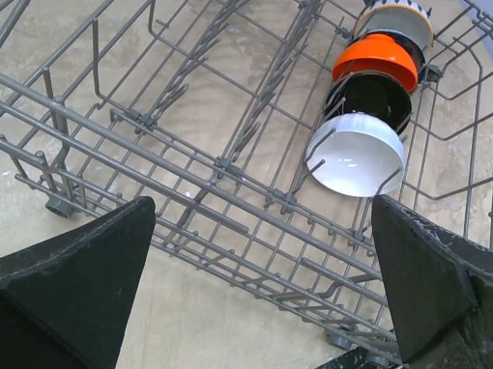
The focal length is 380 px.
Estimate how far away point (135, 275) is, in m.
0.13
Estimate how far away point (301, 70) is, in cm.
57.8
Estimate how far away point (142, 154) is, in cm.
21.7
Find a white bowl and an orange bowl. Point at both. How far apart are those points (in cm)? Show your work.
White bowl: at (362, 152), depth ≈ 44.9 cm
Orange bowl: at (376, 52), depth ≈ 46.2 cm
Offset across the image ≈ 12.4 cm
Depth offset = 46.2 − 44.9 = 1.3 cm
Distance = √(offset across the image² + depth offset²) = √(12.4² + 1.3²) = 12.5 cm
